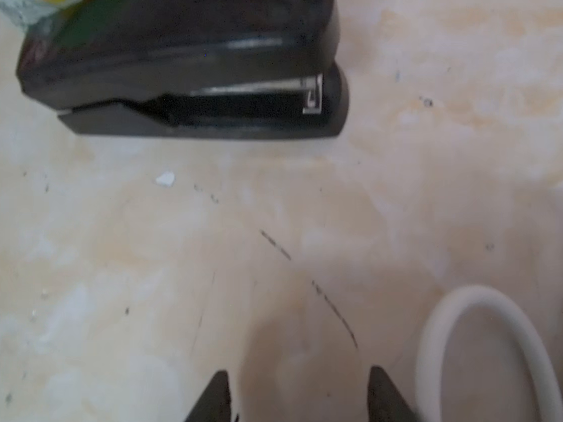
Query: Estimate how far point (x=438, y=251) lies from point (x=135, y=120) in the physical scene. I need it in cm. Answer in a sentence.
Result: Measured in 3D, the distance from point (x=135, y=120) to point (x=438, y=251) is 11.2 cm.
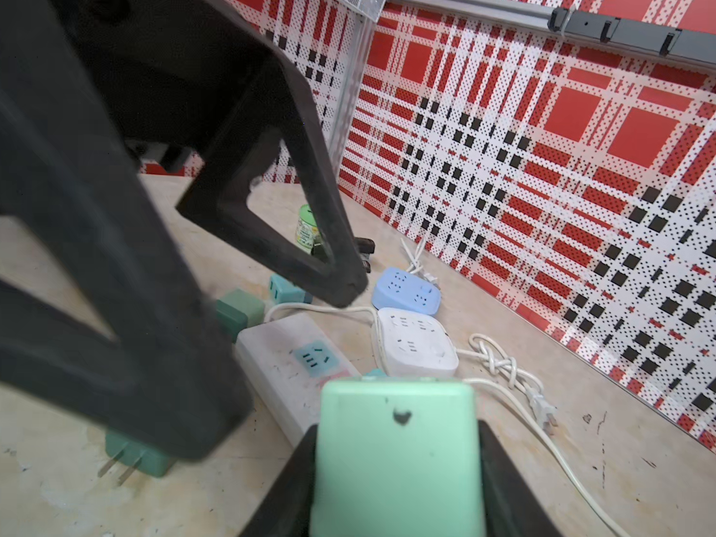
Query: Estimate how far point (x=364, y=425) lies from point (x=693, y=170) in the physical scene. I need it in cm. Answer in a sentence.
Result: Measured in 3D, the distance from point (x=693, y=170) to point (x=364, y=425) is 63.8 cm.
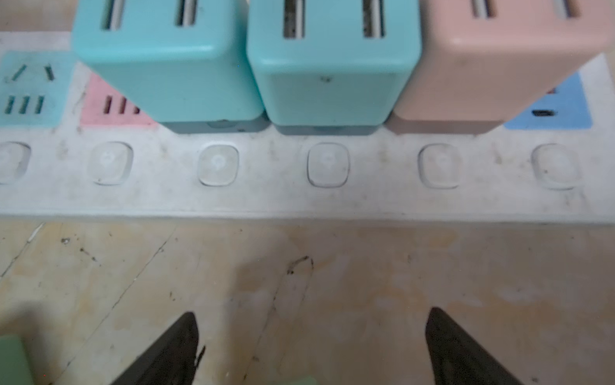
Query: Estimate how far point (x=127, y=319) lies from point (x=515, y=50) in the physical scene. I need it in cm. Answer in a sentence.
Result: Measured in 3D, the distance from point (x=515, y=50) to point (x=127, y=319) is 16.3 cm.
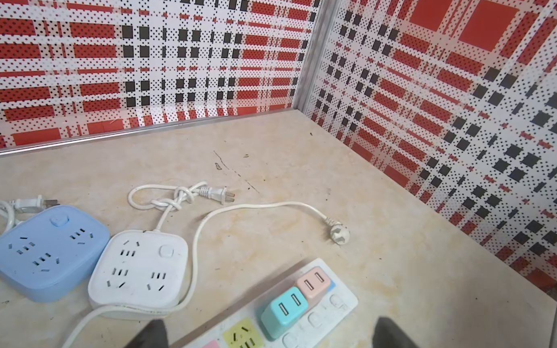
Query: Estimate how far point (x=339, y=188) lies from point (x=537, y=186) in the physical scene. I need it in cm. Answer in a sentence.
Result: Measured in 3D, the distance from point (x=537, y=186) to point (x=339, y=188) is 37.5 cm.
